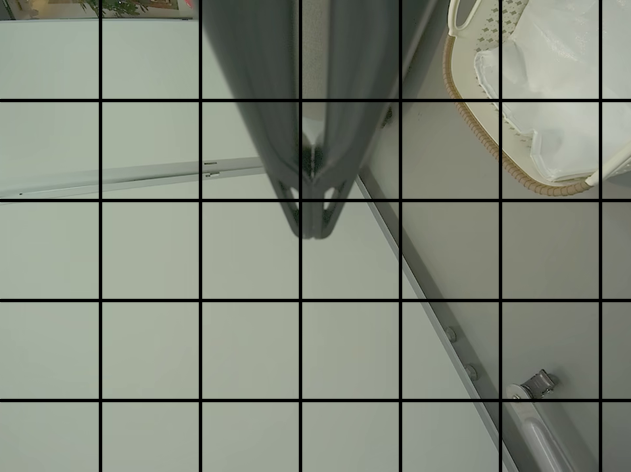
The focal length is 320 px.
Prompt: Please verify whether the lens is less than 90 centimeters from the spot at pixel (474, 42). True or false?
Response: True.

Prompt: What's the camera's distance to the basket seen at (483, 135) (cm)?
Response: 42.8

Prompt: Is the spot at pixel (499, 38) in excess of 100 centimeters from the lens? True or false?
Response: False.

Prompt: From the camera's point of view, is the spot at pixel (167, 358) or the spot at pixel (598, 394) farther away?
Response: spot at pixel (167, 358)

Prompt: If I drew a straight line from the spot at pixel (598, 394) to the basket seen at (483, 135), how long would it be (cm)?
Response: 44.0

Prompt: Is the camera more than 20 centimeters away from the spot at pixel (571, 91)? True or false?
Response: True.

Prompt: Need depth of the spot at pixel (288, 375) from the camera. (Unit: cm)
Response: 60.7

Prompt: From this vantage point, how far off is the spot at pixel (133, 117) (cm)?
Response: 100.9

